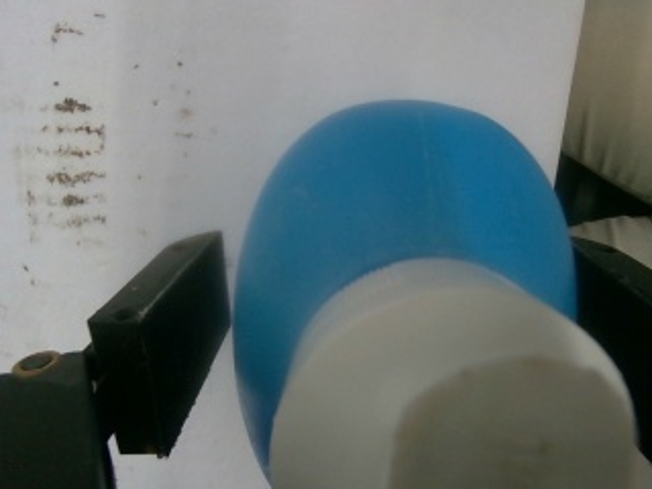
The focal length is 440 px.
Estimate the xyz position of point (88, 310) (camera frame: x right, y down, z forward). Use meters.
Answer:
(-0.124, 0.035, 0.235)

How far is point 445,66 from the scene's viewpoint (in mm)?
207

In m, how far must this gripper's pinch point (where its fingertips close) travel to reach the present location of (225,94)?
0.14

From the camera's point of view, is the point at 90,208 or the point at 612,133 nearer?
the point at 90,208

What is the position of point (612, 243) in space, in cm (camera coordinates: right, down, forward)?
(25.5, -0.1, 38.2)

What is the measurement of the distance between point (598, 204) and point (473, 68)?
12.28 inches

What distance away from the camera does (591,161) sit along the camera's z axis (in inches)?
15.07

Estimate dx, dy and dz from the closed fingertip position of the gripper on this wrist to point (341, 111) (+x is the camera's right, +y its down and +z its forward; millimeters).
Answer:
(-7, -72, 99)

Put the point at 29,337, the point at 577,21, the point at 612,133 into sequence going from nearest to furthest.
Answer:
the point at 577,21, the point at 29,337, the point at 612,133

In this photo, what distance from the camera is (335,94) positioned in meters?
0.21

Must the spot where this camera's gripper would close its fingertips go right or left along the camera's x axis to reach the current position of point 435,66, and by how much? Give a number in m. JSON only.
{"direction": "right", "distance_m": 0.038}

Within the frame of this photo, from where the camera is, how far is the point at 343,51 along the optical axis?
207 mm

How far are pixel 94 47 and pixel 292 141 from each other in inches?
3.98

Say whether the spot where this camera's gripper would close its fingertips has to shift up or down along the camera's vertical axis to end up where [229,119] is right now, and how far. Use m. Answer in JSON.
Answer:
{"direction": "up", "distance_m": 0.068}

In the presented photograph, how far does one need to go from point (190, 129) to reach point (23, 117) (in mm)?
80

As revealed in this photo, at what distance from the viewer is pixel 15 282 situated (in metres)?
0.23

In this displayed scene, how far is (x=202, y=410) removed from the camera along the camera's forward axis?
244 mm

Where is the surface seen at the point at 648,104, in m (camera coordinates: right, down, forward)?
(0.245, -0.106, 0.323)

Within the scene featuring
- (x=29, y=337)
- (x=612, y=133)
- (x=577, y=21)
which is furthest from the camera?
(x=612, y=133)

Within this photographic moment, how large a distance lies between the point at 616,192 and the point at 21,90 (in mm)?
482

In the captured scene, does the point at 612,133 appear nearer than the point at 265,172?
No

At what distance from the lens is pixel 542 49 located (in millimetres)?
205

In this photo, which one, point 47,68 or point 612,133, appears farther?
point 612,133

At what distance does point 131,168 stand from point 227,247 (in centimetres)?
6.0

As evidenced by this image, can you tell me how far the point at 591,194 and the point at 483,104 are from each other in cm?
29.7

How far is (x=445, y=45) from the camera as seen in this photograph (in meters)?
0.21

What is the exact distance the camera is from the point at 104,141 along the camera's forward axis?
0.714 ft
